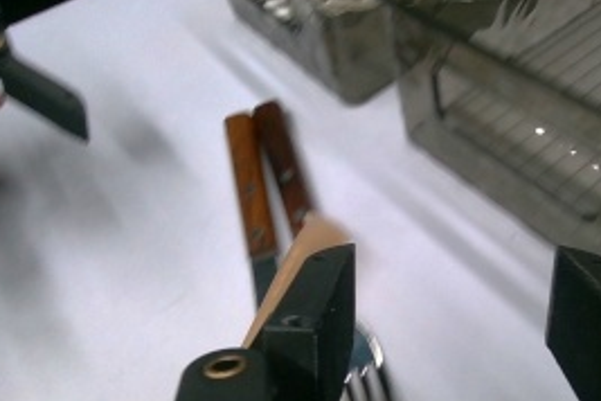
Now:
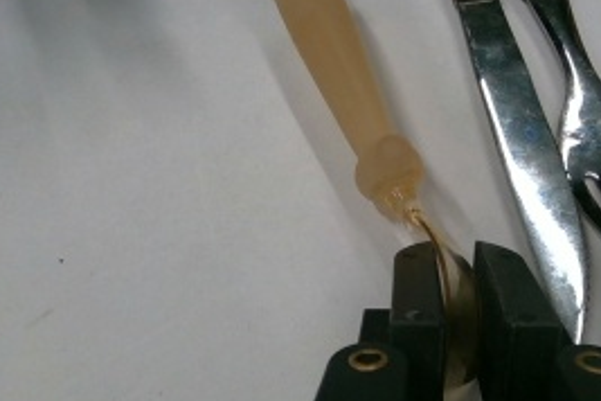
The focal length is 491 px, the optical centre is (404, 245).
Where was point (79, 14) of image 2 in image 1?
out of view
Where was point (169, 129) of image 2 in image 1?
[58, 393]
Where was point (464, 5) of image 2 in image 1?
[255, 260]
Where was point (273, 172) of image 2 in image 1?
out of view
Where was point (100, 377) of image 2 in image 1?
out of view
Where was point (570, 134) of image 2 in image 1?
hidden
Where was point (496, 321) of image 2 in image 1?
on the gripper
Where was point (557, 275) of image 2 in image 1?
out of view
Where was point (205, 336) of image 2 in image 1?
out of view
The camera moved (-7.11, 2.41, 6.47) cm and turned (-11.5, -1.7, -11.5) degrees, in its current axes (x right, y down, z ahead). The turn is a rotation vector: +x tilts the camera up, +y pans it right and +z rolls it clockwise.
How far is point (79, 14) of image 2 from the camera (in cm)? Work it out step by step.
In image 1: out of view, so can't triangulate
Depth ≈ 16.2 cm
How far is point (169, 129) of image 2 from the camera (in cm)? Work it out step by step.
In image 1: (58, 393)
Lens distortion: small
Corrected for the turn = (58, 393) rotated by (11.5, 1.7, 11.5) degrees = (76, 223)
Parallax in y = 223 − 129 = 94 px
Pixels from centre = 223 − 245 = -22 px
Depth = (focal length × move down − pixels from centre × move ahead) ÷ parallax = (491 × 2.41 − (-22) × 6.47) ÷ 94 = (1183.31 − (-142.34)) ÷ 94 = 1325.65 ÷ 94 = 14.1 cm
